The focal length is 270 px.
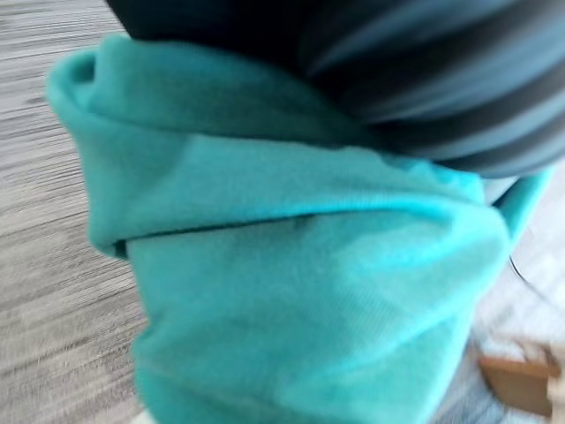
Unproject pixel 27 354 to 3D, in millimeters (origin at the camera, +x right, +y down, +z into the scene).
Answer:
(-198, 101, 199)

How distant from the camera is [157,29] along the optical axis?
0.06 metres

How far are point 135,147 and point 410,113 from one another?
63 millimetres

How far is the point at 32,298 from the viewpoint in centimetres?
21.5

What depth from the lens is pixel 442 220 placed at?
64mm

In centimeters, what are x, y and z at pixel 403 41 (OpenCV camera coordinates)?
(2.1, -3.3, 5.0)

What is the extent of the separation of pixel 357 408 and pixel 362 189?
0.05 m

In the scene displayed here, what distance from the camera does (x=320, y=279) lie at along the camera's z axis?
0.06 meters

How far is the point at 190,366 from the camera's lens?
6.1 cm

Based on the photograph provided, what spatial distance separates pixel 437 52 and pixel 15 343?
0.997 feet

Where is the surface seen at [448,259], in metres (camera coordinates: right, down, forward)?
(0.039, 0.010, 0.066)

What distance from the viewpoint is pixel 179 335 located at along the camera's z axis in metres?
0.06

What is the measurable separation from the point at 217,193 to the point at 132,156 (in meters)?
0.02

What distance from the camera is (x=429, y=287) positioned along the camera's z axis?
0.06 metres

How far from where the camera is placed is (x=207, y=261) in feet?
0.21

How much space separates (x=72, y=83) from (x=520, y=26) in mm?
100

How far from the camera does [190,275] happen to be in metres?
0.07

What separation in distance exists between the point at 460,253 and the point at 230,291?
0.186 feet
